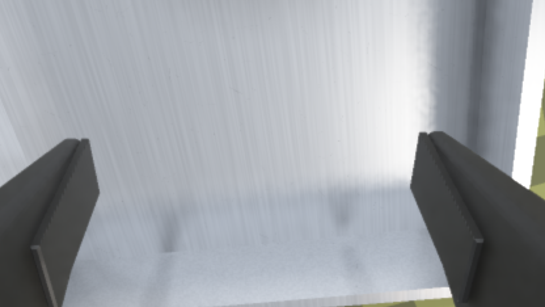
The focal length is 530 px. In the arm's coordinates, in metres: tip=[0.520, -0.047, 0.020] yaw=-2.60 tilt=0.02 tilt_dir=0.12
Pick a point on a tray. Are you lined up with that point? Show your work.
Tray: at (215, 13)
Going straight down, the gripper lands at: (255, 25)
Gap right in the image ≈ -0.013 m
Gap up in the image ≈ 0.004 m
Image right, in the arm's axes = (cos(yaw), sin(yaw)) = (cos(-2.60), sin(-2.60)) = (-0.857, -0.516)
Image up, in the arm's axes = (-sin(yaw), cos(yaw)) = (0.516, -0.857)
Move = gap right × image right + gap up × image up = -0.013 × (-0.857, -0.516) + 0.004 × (0.516, -0.857) = (0.013, 0.003) m
Goal = tip + move = (0.520, -0.047) + (0.013, 0.003) = (0.533, -0.044) m
Distance to move = √(0.013² + 0.003²) = 0.013 m
Lined up (within 0.02 m)? 0.013 < 0.02, so yes
